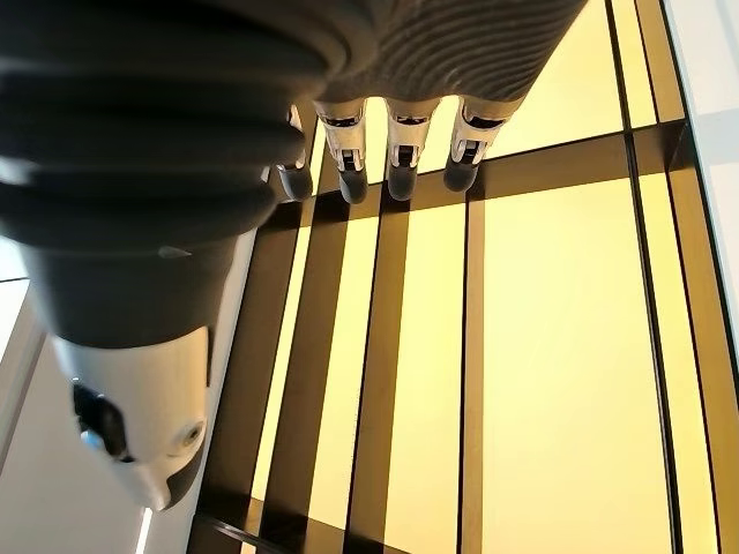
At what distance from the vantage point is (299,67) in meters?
0.058

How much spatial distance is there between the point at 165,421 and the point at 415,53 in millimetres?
92

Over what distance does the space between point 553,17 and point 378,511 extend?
30.69 inches

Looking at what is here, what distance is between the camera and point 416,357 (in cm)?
76.2

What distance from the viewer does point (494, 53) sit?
7.9cm

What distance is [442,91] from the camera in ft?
0.298

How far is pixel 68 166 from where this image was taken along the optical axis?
50 mm

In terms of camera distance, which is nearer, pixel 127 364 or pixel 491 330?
pixel 127 364

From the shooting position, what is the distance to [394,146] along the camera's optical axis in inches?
5.67

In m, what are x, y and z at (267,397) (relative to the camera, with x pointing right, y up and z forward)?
(-0.217, -0.263, 0.931)

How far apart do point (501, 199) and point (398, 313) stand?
0.320 metres

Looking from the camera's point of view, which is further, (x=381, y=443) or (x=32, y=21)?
(x=381, y=443)

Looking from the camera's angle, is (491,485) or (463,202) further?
(463,202)

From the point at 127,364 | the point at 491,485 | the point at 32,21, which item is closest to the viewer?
the point at 32,21

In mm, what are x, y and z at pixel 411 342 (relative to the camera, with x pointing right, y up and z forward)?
(126, -101, 774)

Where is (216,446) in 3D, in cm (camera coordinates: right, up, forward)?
(-31.4, -35.0, 84.7)

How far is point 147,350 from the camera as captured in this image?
0.209ft

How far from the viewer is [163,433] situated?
7.3 cm

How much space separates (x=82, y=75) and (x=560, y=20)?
3.38 inches

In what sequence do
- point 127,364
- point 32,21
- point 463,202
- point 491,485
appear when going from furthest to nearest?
point 463,202, point 491,485, point 127,364, point 32,21

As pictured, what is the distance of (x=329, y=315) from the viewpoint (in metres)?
0.896
